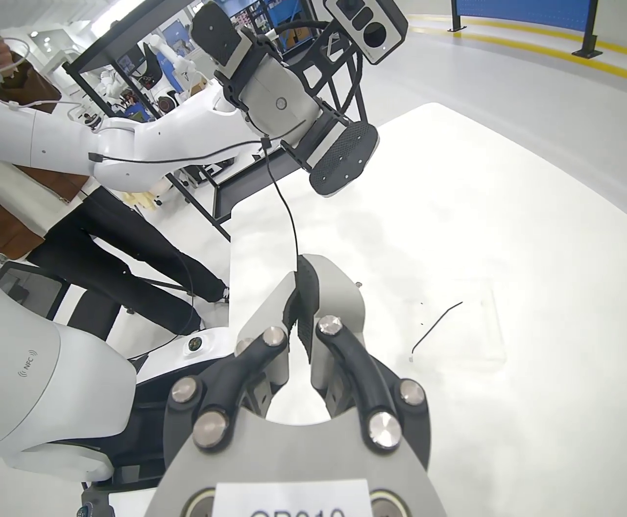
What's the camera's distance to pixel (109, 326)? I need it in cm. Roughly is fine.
97 cm
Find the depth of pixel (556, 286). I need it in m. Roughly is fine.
0.25 m
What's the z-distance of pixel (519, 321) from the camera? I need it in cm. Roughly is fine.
25 cm
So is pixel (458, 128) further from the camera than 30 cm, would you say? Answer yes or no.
yes
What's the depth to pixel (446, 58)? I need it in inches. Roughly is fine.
69 in
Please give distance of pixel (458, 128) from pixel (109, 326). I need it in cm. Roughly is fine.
134 cm
